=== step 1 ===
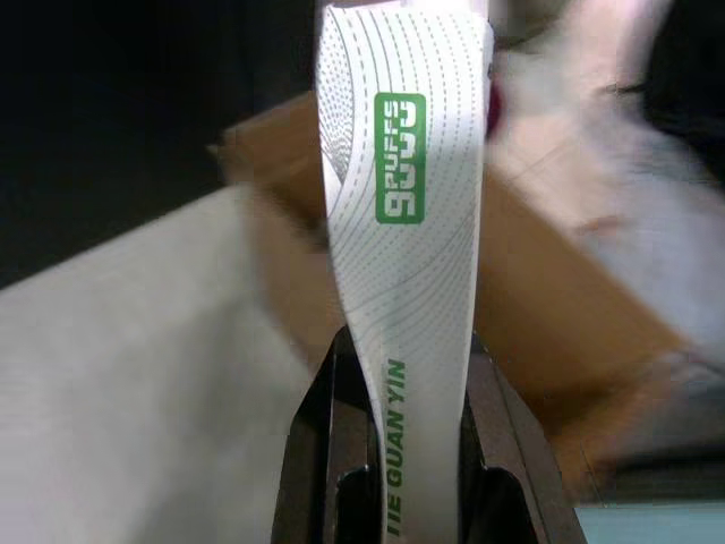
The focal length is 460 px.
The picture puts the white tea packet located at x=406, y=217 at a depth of 6.5 cm.
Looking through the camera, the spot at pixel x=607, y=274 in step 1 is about 39.0 cm away.
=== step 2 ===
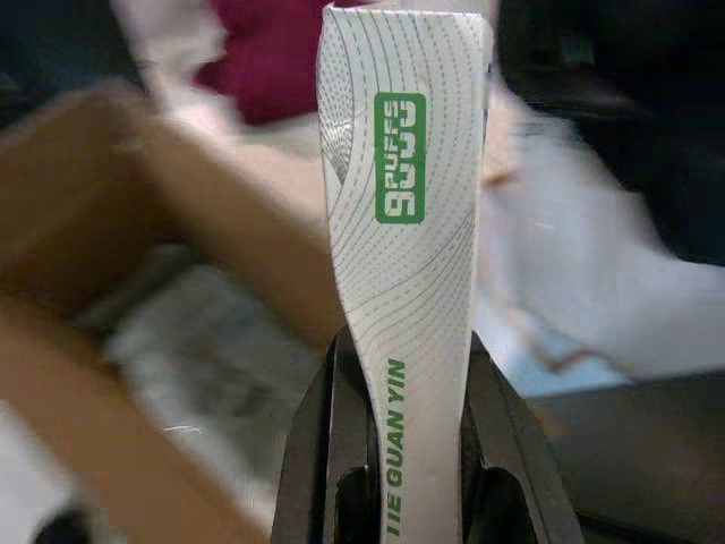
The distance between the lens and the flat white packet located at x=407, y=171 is 6.4 cm.
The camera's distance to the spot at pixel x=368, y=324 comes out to 6.7 cm.
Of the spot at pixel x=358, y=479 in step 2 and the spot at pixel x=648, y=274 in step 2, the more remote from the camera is the spot at pixel x=648, y=274 in step 2.
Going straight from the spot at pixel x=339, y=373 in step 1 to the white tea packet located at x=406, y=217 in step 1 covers 2.8 cm.
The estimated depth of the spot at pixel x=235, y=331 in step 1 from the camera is 78.3 cm.
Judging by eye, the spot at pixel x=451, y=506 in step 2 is 7.1 cm from the camera.
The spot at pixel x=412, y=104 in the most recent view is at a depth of 6.2 cm.
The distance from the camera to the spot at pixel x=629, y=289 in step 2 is 46.9 cm.
